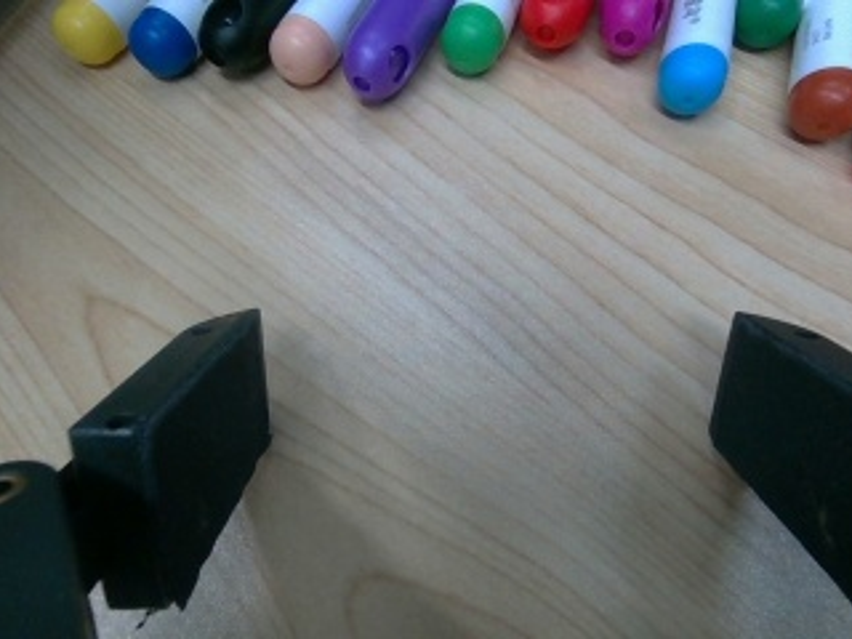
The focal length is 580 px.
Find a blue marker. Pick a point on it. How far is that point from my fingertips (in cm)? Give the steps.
Where the fingertips would meet: pixel (478, 352), depth ≈ 11.2 cm
Blue marker: pixel (714, 33), depth ≈ 12.9 cm
Forward = object depth − fingertip depth = 12.9 − 11.2 = 1.7 cm
Right of the fingertips ≈ 5.5 cm
Down from the fingertips ≈ -7.1 cm
Straight-line distance = √(forward² + right² + down²) = √(1.7² + 5.5² + (-7.1)²) = 9.1 cm
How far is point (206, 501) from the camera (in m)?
0.071
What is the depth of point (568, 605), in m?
0.089
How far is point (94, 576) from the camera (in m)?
0.062
